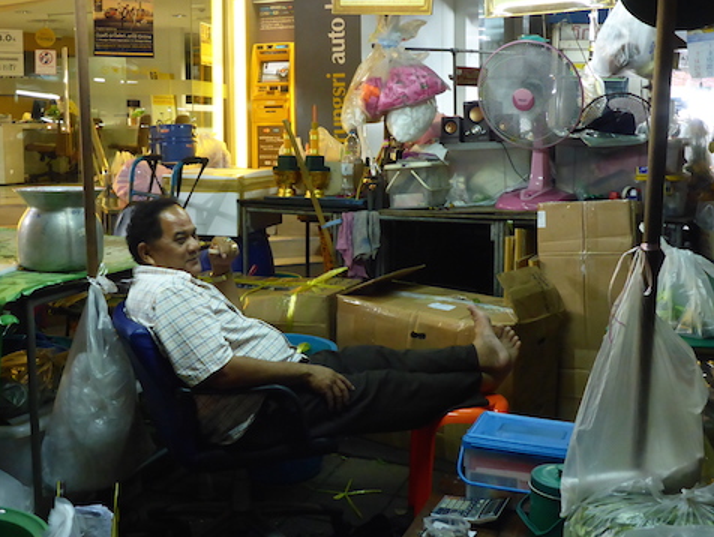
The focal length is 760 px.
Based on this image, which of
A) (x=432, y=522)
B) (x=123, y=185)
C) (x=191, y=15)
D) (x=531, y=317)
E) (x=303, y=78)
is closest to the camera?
(x=432, y=522)

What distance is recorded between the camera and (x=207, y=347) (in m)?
2.41

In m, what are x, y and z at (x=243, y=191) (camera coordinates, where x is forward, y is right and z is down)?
(5.36, -0.80, -0.55)

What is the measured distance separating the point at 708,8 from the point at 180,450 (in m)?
1.91

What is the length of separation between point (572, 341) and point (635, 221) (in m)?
0.68

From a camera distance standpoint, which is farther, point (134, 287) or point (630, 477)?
point (134, 287)

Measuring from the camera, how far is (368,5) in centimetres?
446

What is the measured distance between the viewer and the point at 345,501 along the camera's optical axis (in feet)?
10.3

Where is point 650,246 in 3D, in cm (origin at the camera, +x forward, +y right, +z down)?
(161, 61, -5)

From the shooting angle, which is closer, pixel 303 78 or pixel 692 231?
pixel 692 231

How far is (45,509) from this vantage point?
104 inches

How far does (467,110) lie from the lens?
15.9 ft

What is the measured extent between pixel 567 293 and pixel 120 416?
2.30m

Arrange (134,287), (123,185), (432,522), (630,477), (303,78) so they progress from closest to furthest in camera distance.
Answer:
(630,477)
(432,522)
(134,287)
(123,185)
(303,78)

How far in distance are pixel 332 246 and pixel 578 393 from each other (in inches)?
81.9

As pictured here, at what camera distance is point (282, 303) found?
3.81 metres

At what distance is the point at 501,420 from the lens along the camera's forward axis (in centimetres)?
236

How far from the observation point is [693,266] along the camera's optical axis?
2254mm

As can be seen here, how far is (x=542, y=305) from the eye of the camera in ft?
12.0

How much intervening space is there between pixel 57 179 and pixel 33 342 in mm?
11755

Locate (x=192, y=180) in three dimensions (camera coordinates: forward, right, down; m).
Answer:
(5.46, -1.19, -0.64)

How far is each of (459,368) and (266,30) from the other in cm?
759

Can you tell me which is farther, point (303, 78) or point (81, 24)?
point (303, 78)
